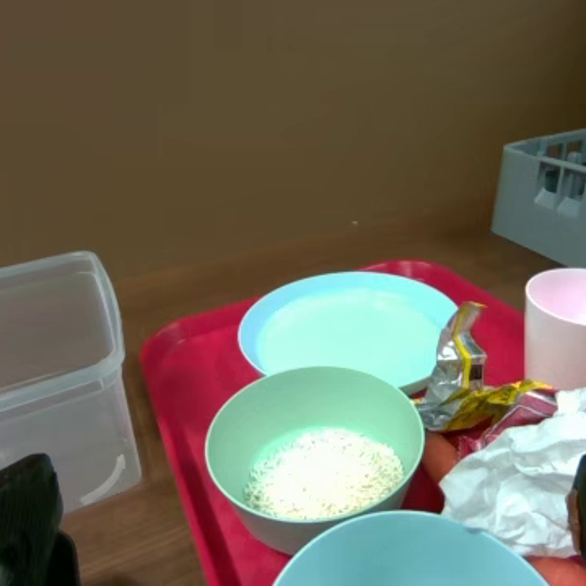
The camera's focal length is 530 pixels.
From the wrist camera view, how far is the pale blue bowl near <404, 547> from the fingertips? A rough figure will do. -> The pale blue bowl near <404, 547> lies roughly 17 centimetres from the fingertips.
